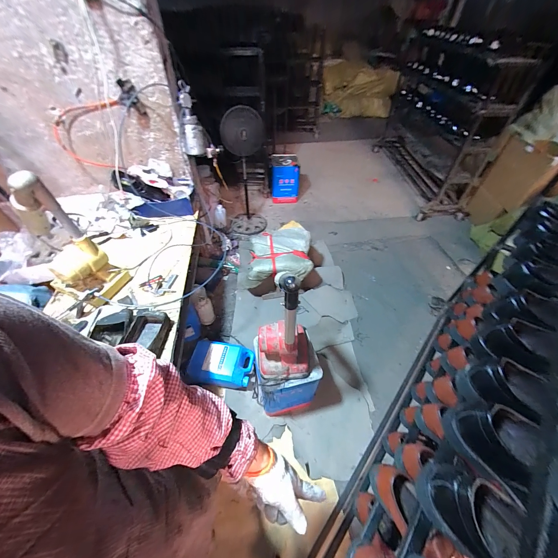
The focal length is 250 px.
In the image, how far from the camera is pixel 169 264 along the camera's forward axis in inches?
42.11

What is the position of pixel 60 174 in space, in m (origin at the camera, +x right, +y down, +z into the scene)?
(-1.087, -0.520, 1.233)

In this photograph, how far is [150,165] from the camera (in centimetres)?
123.5

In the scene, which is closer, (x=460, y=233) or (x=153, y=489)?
(x=153, y=489)

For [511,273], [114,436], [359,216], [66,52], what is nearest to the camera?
[114,436]

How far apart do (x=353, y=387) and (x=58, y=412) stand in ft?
4.07

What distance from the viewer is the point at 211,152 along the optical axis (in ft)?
4.11

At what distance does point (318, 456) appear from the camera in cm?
105.8

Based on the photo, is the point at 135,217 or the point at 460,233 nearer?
the point at 135,217

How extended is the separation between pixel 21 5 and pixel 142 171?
592 mm

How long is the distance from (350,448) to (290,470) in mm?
849

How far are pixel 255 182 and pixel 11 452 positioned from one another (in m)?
2.24

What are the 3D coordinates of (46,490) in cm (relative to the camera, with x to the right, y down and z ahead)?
(-17.4, 15.8, 18.6)

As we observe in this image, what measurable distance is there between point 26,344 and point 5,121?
1.52 m

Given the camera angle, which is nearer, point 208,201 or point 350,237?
point 208,201

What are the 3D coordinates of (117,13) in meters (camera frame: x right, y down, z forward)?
(-0.587, -0.967, 0.902)

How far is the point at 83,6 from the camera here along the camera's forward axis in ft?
2.84

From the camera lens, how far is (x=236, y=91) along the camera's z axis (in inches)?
70.65

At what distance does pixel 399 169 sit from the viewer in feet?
7.84

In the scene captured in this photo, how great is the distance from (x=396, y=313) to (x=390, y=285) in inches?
8.65

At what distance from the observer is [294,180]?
1.96 metres

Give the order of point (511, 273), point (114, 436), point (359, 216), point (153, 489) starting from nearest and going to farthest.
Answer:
point (114, 436)
point (153, 489)
point (511, 273)
point (359, 216)

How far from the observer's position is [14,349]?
0.519 feet
